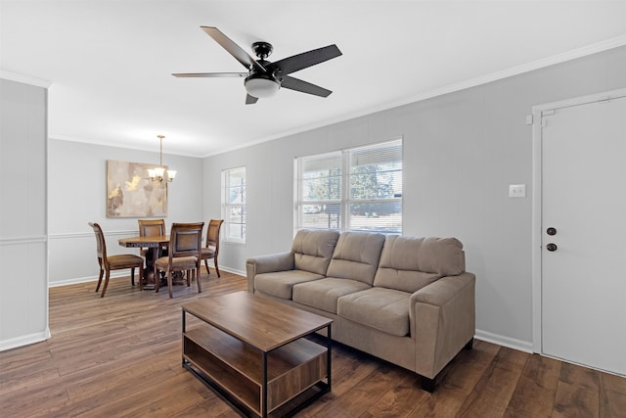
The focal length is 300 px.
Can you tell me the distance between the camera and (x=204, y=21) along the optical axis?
199 cm

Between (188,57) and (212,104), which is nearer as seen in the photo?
(188,57)

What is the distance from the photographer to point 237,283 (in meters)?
5.00

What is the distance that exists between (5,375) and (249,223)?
3545mm

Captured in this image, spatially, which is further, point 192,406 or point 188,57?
point 188,57

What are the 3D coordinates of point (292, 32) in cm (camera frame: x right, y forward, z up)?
(-14, 211, 123)

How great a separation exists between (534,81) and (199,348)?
3523 mm

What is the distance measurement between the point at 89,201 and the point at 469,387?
19.5 ft

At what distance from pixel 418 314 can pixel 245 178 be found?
421 centimetres

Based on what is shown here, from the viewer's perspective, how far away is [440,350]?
6.61 feet

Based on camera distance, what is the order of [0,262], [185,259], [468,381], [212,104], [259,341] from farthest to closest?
[185,259]
[212,104]
[0,262]
[468,381]
[259,341]

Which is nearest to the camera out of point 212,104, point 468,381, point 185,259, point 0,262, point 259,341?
point 259,341

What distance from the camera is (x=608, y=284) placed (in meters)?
2.24

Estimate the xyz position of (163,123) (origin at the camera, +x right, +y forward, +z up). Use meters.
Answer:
(-2.12, 4.29, 1.21)

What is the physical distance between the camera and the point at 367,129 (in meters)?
3.73

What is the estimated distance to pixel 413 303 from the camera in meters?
2.05

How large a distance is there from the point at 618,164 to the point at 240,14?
2861 millimetres

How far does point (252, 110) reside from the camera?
3.77 m

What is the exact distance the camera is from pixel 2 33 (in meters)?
2.13

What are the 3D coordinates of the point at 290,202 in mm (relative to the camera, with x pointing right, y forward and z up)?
(-340, 4672, 106)

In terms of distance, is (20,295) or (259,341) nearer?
(259,341)

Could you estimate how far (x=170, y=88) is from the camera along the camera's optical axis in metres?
3.08

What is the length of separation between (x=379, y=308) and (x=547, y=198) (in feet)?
5.55
